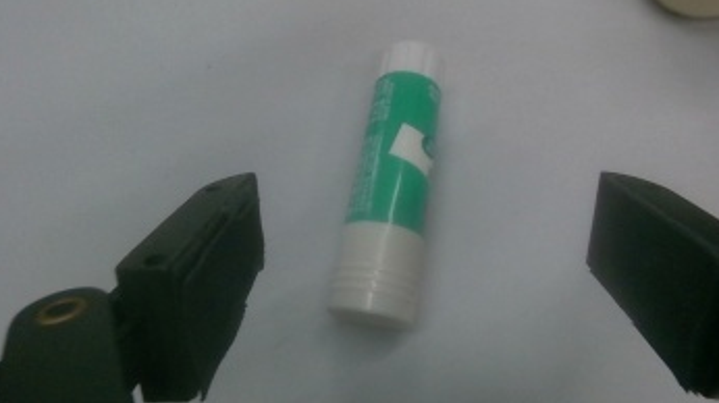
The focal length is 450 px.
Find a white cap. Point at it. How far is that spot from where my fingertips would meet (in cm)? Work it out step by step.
Where the fingertips would meet: pixel (421, 200), depth ≈ 11.4 cm
White cap: pixel (410, 57), depth ≈ 16.1 cm
Forward = object depth − fingertip depth = 16.1 − 11.4 = 4.7 cm
Right of the fingertips ≈ 0.0 cm
Down from the fingertips ≈ -4.8 cm
Straight-line distance = √(forward² + right² + down²) = √(4.7² + 0.0² + (-4.8)²) = 6.7 cm
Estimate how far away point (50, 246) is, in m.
0.146
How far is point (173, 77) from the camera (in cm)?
17.7
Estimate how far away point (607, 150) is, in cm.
18.2
